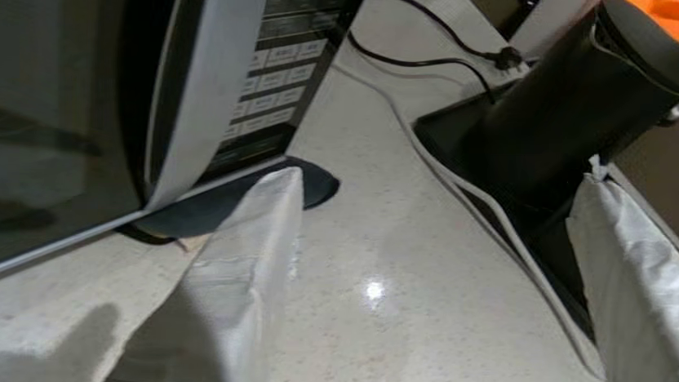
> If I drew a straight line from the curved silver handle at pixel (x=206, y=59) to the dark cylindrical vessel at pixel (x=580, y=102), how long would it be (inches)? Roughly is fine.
14
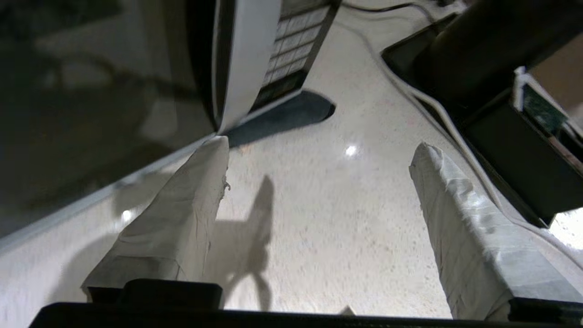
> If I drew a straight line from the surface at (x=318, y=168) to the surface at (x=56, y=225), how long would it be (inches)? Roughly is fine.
10
